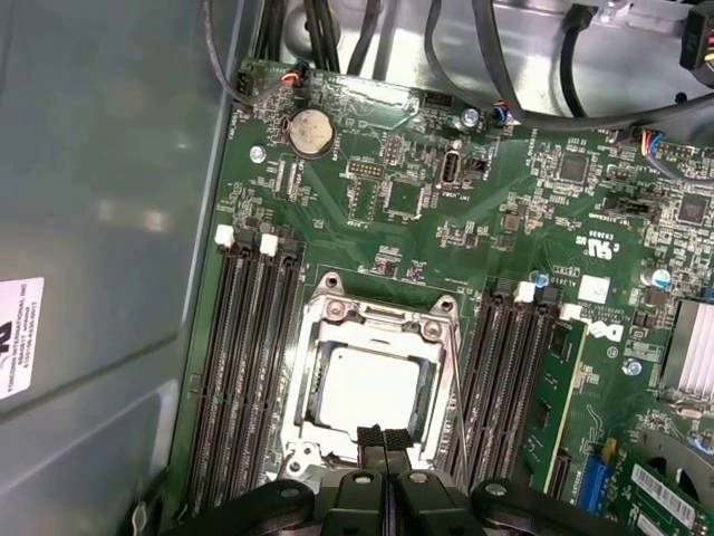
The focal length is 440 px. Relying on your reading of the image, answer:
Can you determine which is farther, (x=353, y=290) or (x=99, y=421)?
(x=353, y=290)

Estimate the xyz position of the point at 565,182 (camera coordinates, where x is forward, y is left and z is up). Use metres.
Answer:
(0.205, -0.097, 0.043)

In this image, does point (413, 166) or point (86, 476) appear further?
point (413, 166)

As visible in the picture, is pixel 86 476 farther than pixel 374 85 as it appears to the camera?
No

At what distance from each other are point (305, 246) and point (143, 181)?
0.080m

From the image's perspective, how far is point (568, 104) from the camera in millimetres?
207

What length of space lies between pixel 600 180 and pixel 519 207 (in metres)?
0.040

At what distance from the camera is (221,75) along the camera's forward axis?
0.583ft

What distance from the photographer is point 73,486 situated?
0.487ft

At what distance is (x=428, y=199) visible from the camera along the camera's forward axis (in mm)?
208

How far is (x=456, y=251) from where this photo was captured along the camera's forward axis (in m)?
0.209

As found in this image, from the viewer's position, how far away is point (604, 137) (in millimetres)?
203

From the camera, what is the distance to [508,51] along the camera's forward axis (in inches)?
8.46

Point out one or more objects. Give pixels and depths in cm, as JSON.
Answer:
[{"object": "coin battery", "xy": [309, 131], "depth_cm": 20.2}, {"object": "case wall", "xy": [100, 201], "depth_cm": 13.0}, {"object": "cpu cover", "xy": [374, 321], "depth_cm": 20.6}, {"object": "green motherboard", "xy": [391, 201], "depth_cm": 20.9}]

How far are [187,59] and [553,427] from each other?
20.6 cm

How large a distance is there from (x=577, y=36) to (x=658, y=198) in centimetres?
8.5

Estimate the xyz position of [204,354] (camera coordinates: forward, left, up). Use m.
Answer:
(0.217, 0.075, -0.040)

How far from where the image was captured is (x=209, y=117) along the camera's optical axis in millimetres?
192
